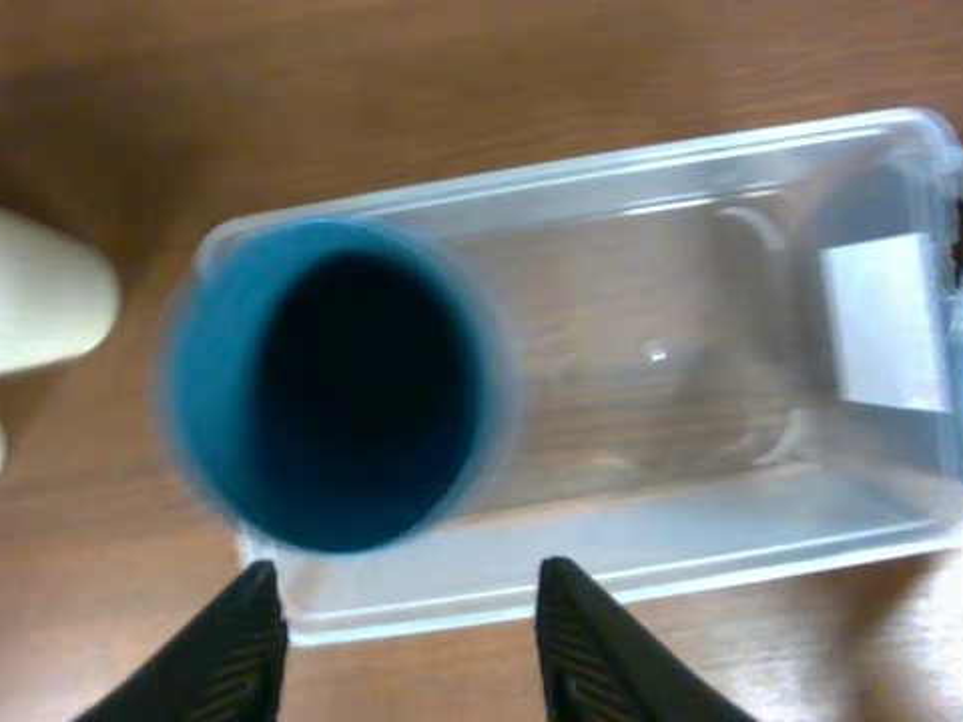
### Estimate how far the container seen at (757, 444) sits to the left or right of the gripper tips. Measure in cm.
right by 19.4 cm

### Tell me the along-axis distance from the gripper's tips to the container seen at (757, 444). Measure in cm.
24.1 cm

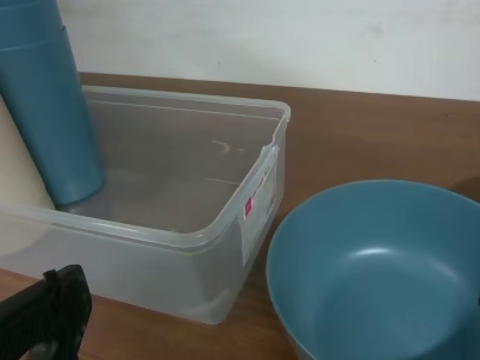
### Estimate how far the container seen at (166, 235) sits to the left or right of the gripper tips. Measure in cm.
left by 6.4 cm

### Tell me the along-axis distance from the gripper's tips to the blue bowl seen at (382, 248). Measure in cm.
17.8 cm

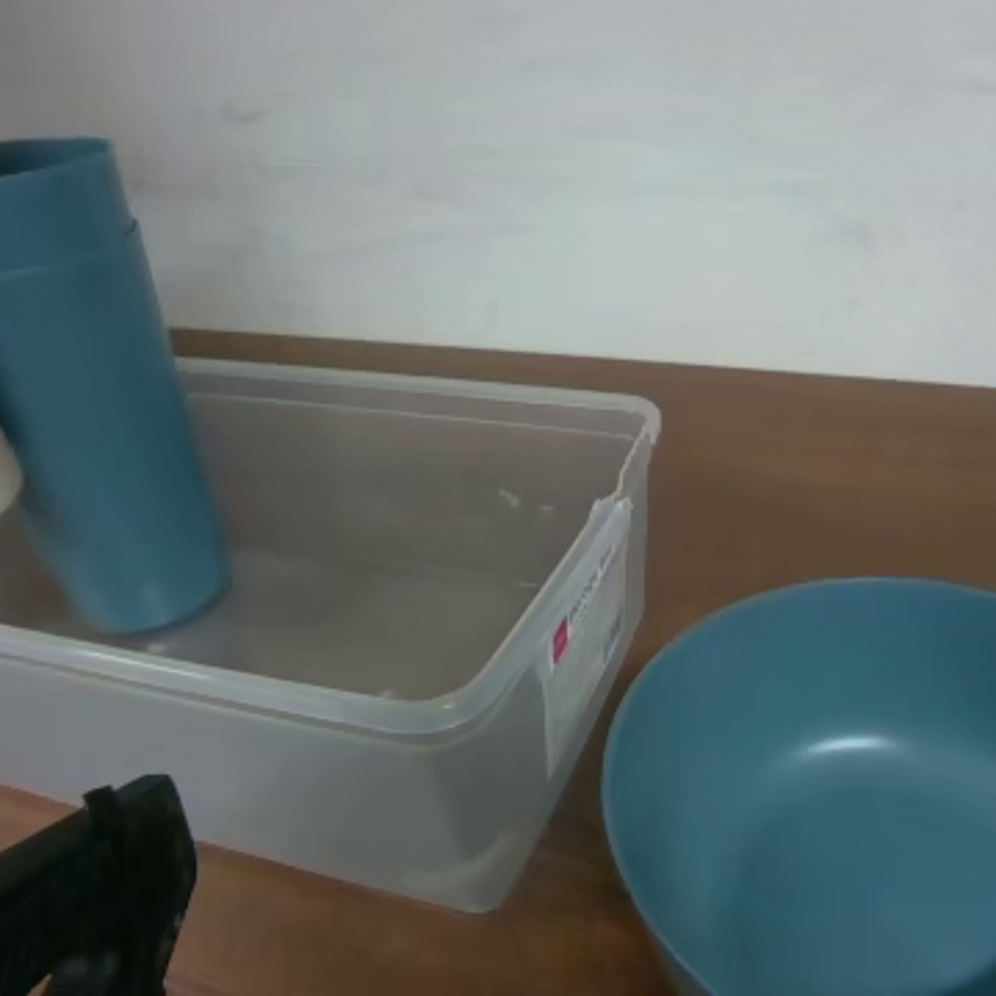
### Estimate how far the container seen at (363, 709) sits to the left or right of the gripper tips. Measure in cm.
left by 6.6 cm

### Tell me the along-axis distance from the gripper's tips to the container seen at (363, 709). Measure in cm.
11.0 cm

